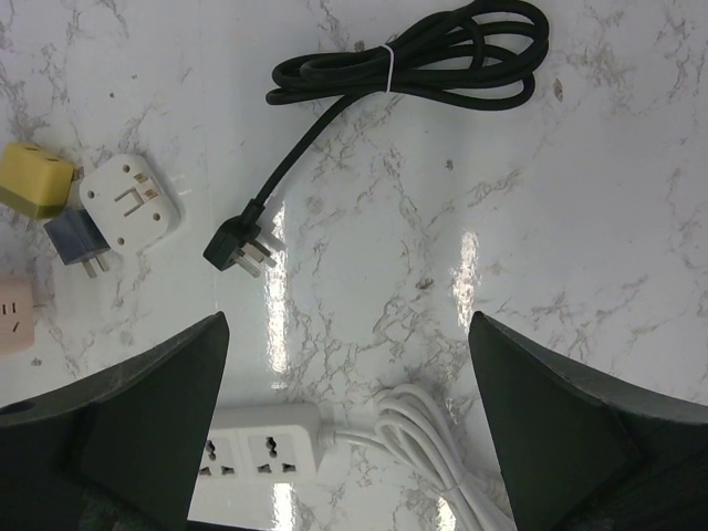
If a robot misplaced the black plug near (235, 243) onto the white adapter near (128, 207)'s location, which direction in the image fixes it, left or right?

right

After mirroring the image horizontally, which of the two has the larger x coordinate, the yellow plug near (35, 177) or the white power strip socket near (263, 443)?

the yellow plug

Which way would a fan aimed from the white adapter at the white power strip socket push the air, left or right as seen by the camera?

right

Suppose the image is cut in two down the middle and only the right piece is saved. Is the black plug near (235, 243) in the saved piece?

no

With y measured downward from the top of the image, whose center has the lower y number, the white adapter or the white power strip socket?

the white adapter

